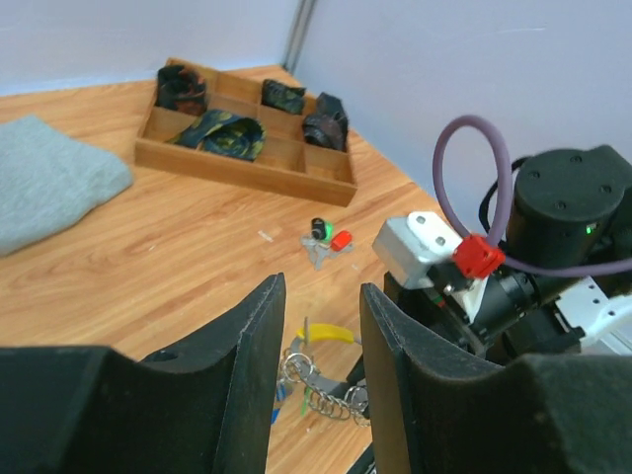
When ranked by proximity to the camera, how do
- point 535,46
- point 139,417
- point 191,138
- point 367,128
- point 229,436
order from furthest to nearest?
point 367,128 > point 535,46 > point 191,138 > point 229,436 > point 139,417

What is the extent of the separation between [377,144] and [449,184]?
0.193 metres

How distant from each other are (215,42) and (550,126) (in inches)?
25.94

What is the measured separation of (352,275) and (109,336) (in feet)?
1.071

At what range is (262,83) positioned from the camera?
0.735 m

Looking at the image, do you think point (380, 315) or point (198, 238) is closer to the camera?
point (380, 315)

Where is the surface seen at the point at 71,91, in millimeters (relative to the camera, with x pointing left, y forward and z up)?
(412, 627, 245)

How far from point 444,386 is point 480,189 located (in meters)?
0.802

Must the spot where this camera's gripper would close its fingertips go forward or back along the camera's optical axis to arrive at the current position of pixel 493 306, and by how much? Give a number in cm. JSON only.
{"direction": "forward", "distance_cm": 12.3}

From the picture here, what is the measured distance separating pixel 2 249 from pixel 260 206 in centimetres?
32.1

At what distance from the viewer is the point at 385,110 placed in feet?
2.795

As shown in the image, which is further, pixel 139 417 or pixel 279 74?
pixel 279 74

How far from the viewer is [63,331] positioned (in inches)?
15.58

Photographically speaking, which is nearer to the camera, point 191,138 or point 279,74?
point 191,138

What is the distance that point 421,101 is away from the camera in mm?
791

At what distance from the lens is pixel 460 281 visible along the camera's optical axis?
0.687ft

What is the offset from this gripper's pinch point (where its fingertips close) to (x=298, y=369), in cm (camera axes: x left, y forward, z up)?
(1.8, 16.4, -8.7)

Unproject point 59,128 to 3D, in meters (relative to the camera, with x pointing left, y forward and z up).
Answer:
(0.390, 0.567, 0.166)

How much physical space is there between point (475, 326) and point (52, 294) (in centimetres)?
42.5

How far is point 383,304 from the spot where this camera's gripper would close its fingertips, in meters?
0.040

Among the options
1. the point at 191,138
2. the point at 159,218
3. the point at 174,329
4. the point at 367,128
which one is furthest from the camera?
the point at 367,128

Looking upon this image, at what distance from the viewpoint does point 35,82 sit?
0.593 meters

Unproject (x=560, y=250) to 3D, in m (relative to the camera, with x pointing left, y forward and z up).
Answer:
(-0.150, 0.241, -0.006)

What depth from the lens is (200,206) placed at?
564 millimetres

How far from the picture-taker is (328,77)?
917mm

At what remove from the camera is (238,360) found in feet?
0.243

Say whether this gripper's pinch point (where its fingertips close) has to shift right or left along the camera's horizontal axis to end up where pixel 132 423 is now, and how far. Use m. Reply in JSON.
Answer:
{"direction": "left", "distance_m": 0.019}
